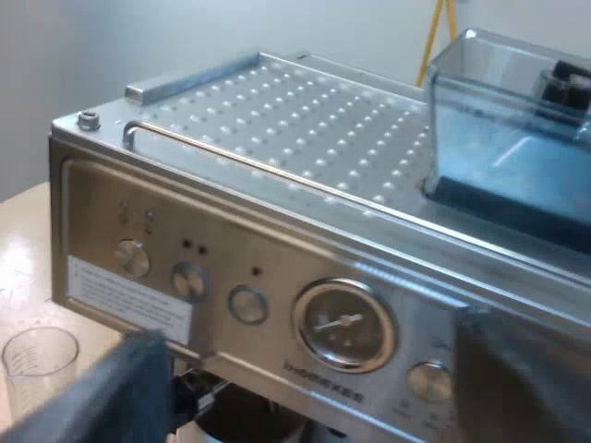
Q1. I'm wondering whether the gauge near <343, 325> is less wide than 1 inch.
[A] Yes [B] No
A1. B

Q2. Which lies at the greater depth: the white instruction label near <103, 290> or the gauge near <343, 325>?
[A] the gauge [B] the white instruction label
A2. B

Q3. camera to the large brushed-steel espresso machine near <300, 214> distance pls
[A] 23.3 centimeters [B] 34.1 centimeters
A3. A

